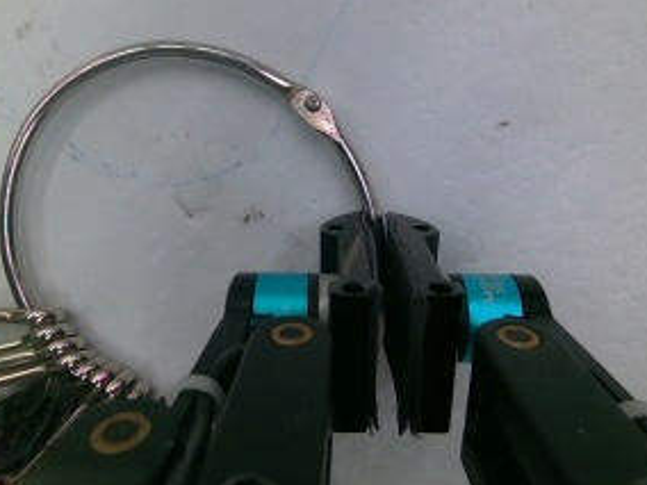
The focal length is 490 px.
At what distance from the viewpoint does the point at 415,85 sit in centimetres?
9.9

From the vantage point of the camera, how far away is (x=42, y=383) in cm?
11.1

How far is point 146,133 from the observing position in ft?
0.350

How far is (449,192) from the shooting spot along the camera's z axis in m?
0.102

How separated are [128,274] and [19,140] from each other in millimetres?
38

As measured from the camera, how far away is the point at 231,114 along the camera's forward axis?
10.4 cm

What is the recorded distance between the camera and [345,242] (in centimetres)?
8.4

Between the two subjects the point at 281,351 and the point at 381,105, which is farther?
the point at 381,105

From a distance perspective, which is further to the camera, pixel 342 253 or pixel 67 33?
pixel 67 33

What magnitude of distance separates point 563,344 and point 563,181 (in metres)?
0.047

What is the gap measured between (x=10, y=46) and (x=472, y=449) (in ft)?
0.398

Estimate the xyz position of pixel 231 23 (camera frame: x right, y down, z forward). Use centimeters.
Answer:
(-1.9, -4.5, 10.1)

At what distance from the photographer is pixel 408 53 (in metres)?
0.098

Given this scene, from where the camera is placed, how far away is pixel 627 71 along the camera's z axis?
94mm

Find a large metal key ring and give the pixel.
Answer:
[126,55]

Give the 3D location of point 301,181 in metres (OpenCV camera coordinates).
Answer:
(-0.005, -0.013, 0.105)

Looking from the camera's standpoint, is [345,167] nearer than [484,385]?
No
